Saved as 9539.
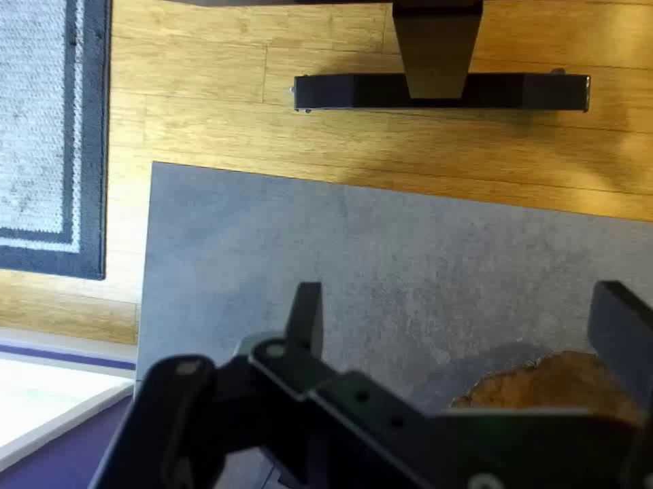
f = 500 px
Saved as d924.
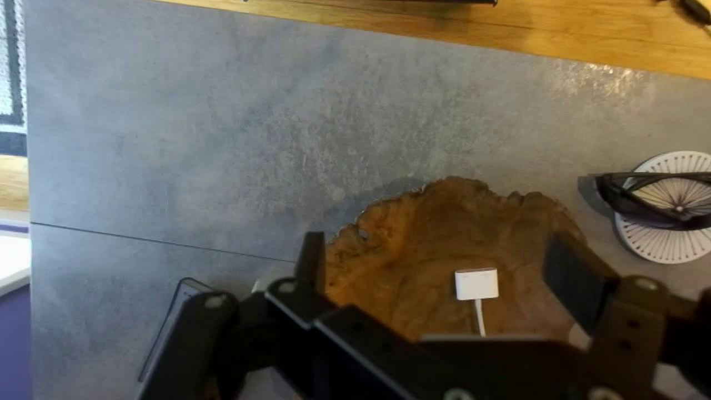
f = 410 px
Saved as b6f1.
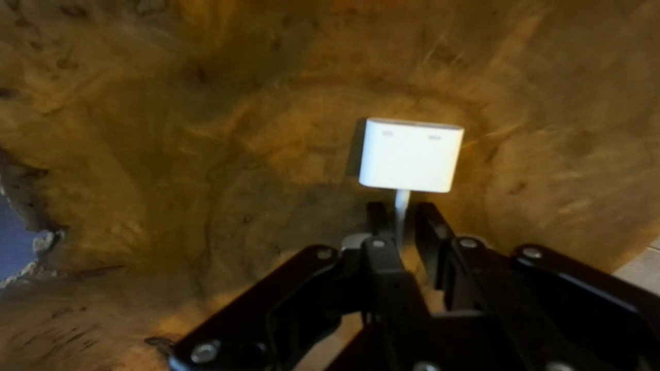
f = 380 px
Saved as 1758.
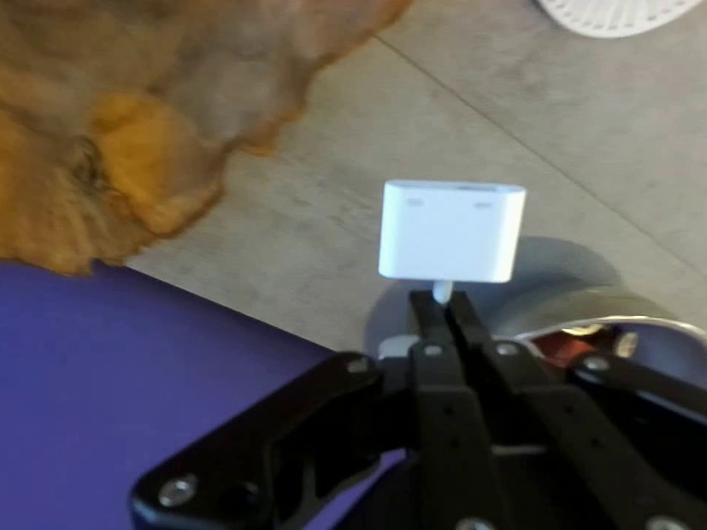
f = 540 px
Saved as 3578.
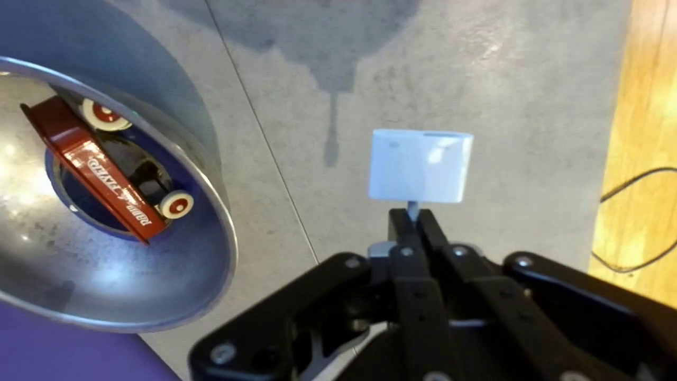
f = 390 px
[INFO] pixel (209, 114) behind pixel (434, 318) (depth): 16.8 centimetres
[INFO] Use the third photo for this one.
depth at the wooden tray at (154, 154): 14.3 centimetres
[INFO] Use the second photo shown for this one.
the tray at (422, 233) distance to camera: 36.3 centimetres
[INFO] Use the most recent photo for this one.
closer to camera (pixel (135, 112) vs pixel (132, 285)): pixel (135, 112)
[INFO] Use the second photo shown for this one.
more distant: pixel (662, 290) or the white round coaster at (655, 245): the white round coaster at (655, 245)
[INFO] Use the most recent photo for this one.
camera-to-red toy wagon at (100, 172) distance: 20.2 centimetres
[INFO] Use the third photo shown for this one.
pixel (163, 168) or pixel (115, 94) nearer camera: pixel (115, 94)
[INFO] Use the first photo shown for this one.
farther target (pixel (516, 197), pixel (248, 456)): pixel (516, 197)
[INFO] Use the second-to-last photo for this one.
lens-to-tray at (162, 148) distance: 28.0 centimetres
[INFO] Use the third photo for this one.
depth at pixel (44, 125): 12.0 centimetres
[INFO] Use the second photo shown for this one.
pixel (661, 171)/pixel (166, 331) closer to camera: pixel (661, 171)
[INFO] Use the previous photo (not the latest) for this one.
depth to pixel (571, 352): 34.3 centimetres
